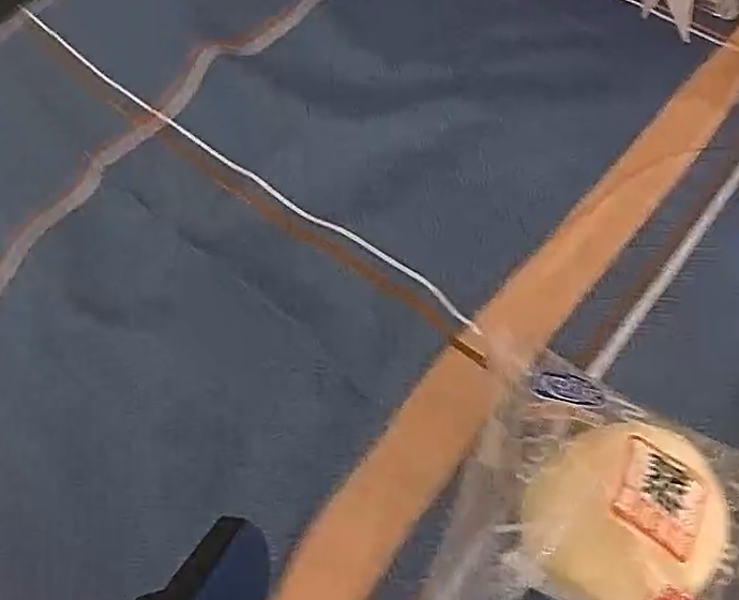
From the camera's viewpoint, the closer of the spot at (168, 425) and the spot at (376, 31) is the spot at (168, 425).
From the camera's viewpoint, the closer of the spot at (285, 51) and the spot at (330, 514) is the spot at (330, 514).
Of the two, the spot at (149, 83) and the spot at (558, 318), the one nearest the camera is the spot at (558, 318).
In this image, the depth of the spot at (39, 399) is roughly 9.2 in.
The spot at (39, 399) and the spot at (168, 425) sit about 2.4 in from each other.
